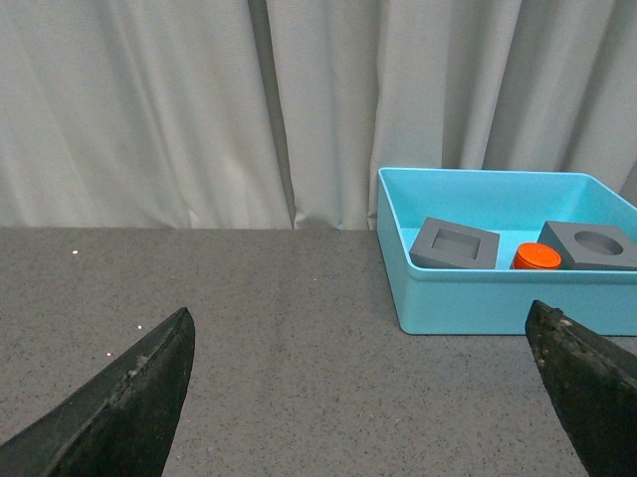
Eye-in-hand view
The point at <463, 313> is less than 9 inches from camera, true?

Nope.

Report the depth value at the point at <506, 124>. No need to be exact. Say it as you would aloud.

Twenty-three inches.

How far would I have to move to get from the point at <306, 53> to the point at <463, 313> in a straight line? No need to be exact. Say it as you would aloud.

Fourteen inches.

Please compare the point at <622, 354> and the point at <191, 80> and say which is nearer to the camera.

The point at <622, 354>.

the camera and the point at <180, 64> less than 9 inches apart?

Nope.

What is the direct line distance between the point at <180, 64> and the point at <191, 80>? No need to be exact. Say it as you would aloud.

One inch.

